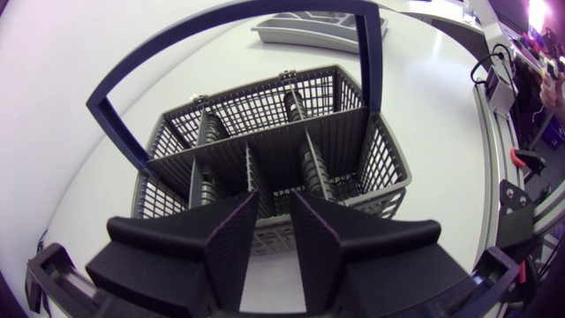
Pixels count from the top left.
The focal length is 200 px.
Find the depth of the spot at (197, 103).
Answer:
213mm
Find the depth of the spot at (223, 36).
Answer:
697mm
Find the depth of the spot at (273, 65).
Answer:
452mm
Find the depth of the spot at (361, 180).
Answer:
207mm
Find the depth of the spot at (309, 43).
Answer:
474mm
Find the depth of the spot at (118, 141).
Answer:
130mm
